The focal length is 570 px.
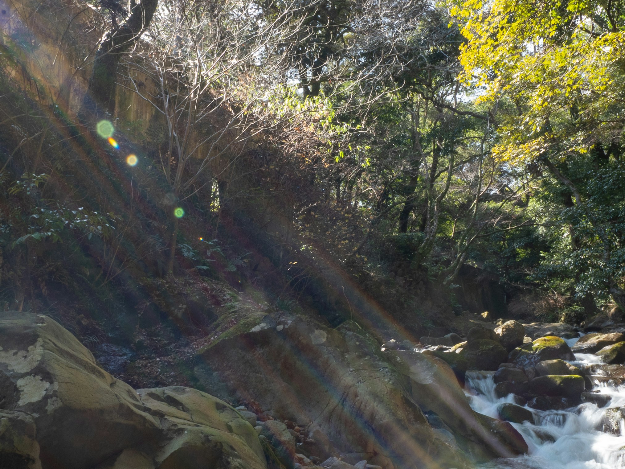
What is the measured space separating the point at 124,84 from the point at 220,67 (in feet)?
7.15

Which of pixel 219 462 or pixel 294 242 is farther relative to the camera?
pixel 294 242

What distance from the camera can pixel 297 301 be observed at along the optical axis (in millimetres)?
12805

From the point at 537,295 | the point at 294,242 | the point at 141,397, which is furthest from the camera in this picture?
the point at 537,295

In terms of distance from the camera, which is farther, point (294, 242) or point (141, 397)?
point (294, 242)

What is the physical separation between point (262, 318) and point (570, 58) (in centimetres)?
709

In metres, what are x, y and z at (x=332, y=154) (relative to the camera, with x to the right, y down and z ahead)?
(0.40, -1.78, 13.70)

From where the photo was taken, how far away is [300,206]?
13.1m

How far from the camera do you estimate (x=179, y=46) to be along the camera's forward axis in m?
10.6

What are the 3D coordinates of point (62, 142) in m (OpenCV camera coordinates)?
(-4.13, -1.48, 9.36)

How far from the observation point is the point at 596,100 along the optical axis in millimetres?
11562

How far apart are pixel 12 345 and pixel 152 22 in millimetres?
8036

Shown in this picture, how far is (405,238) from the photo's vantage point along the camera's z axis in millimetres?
18626

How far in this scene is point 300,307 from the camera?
500 inches

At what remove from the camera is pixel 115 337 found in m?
8.14

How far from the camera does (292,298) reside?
12.7 meters

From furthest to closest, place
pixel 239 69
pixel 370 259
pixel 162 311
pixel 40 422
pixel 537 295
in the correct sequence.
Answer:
pixel 537 295, pixel 370 259, pixel 239 69, pixel 162 311, pixel 40 422

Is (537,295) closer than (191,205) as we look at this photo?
No

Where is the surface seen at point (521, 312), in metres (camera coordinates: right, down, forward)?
(9.77, 3.80, 27.51)

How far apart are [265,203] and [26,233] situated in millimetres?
6200

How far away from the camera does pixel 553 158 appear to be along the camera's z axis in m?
14.7

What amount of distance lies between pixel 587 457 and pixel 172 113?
31.2 feet

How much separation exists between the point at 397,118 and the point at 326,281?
8238 millimetres
